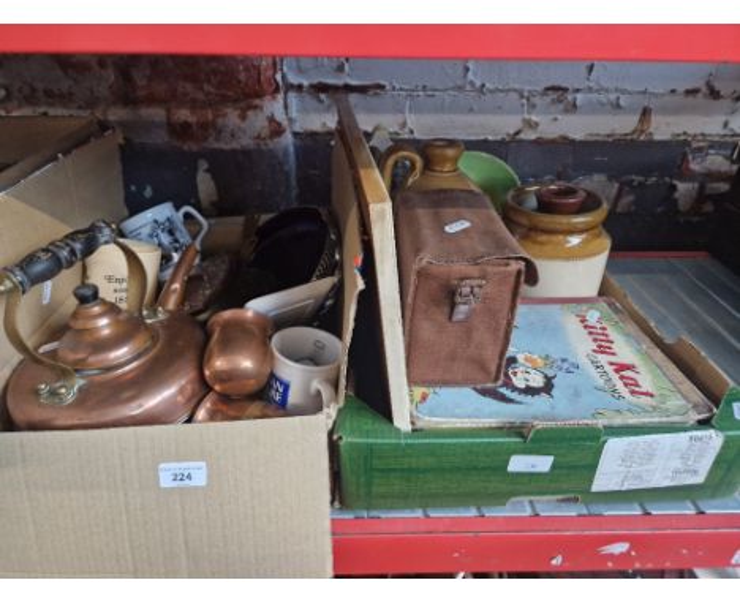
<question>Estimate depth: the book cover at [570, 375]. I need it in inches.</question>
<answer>32.7 inches</answer>
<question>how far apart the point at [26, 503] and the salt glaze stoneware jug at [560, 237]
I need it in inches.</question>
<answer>24.3 inches</answer>
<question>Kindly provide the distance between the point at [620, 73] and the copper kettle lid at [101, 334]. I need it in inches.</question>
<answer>30.4 inches</answer>
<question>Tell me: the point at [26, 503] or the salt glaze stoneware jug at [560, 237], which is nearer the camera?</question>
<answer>the point at [26, 503]</answer>
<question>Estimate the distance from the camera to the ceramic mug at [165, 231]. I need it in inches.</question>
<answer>38.5 inches</answer>
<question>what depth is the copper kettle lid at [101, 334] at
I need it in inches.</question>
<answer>29.9 inches</answer>
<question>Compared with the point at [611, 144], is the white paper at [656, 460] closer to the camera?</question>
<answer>yes</answer>
